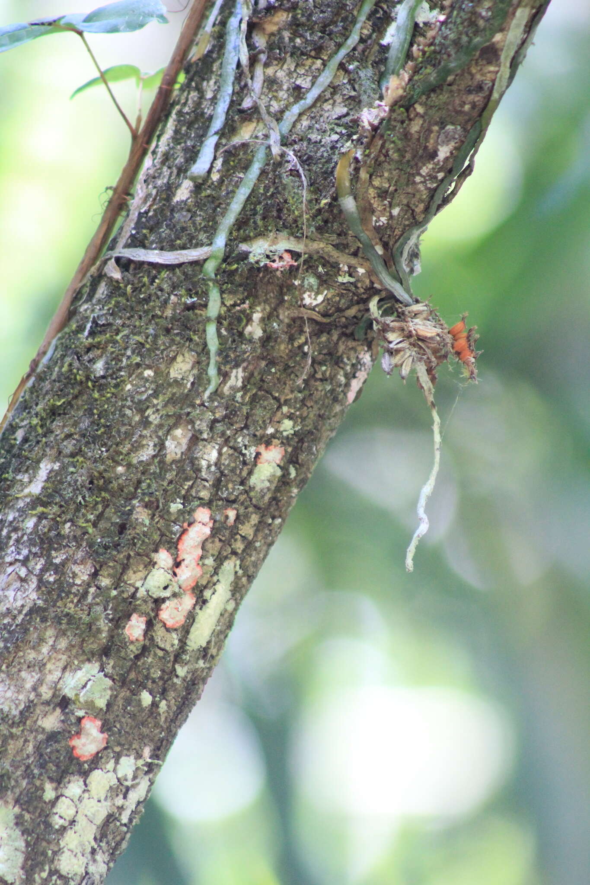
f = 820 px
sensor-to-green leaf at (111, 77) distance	300 mm.
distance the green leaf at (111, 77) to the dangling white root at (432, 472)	190 mm.
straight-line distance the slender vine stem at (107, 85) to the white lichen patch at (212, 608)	181 mm.
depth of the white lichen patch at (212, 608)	229 mm.
